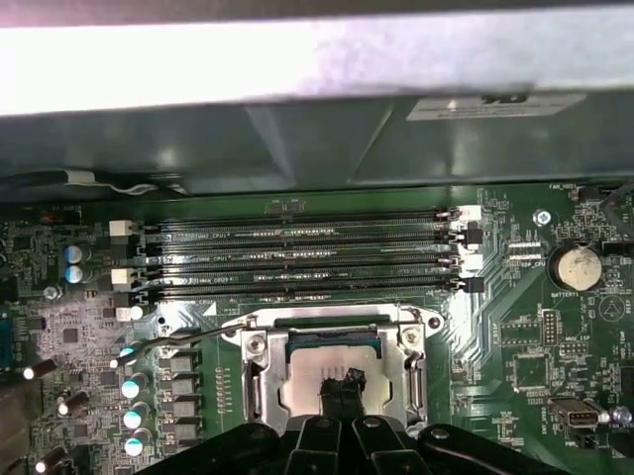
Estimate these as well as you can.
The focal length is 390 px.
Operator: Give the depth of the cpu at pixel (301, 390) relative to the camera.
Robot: 0.176m
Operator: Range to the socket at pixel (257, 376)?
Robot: 0.180m
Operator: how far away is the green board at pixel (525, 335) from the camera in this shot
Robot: 0.184m
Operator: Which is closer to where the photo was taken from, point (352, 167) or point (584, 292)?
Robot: point (352, 167)
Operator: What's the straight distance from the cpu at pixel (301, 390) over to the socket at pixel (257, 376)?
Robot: 0.022m
